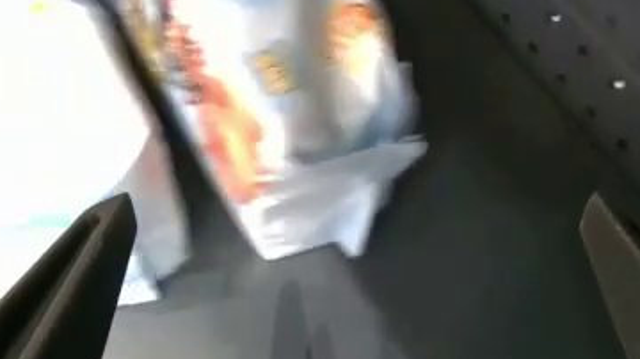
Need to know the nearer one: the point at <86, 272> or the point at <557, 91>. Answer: point at <86, 272>
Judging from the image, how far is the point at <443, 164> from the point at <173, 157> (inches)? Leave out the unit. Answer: 5.6
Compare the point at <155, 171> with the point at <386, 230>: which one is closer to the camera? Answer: point at <155, 171>
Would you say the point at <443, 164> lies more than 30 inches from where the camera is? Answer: No
